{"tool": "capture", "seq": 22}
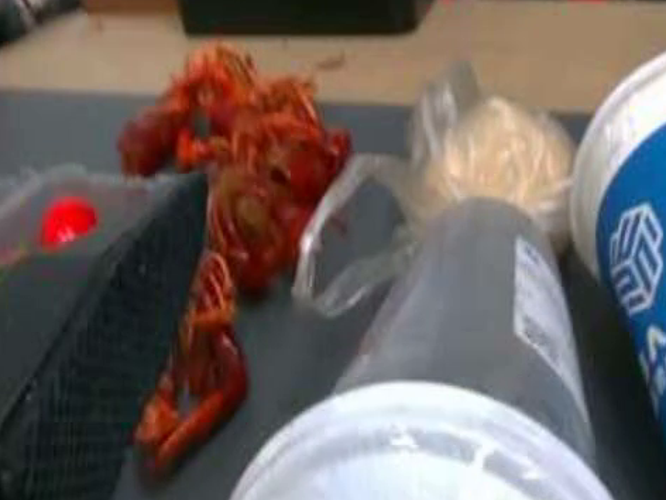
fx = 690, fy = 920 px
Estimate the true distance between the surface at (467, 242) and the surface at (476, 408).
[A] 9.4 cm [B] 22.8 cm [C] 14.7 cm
A
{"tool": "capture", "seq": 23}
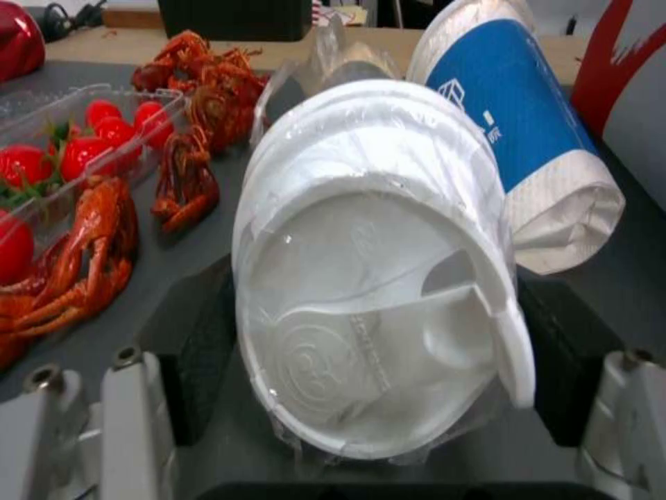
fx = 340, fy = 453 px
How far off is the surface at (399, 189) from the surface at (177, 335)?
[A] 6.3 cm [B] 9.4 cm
A
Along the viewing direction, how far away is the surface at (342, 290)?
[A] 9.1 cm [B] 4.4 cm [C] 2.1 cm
A
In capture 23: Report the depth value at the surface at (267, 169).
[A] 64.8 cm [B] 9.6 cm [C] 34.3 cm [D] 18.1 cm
B
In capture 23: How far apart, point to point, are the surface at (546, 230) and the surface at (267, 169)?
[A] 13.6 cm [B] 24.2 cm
A
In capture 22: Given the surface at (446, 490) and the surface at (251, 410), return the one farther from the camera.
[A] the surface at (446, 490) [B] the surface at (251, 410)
B
